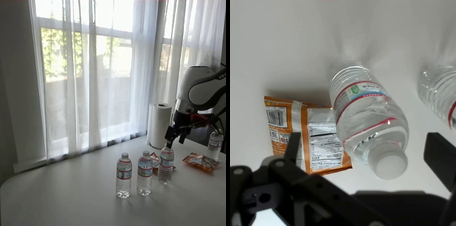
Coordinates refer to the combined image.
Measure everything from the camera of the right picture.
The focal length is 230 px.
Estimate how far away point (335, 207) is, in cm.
7.9
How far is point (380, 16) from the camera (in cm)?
30.5
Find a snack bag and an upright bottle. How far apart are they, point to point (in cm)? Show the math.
Snack bag: pixel (324, 141), depth ~ 35.3 cm
Upright bottle: pixel (369, 108), depth ~ 20.2 cm
Difference across the image ~ 6.0 cm
Depth difference = 35.3 - 20.2 = 15.1 cm
Total distance = sqrt(difference across the image**2 + depth difference**2) = sqrt(6.0**2 + 15.1**2) = 16.2 cm
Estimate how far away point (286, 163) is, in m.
0.115
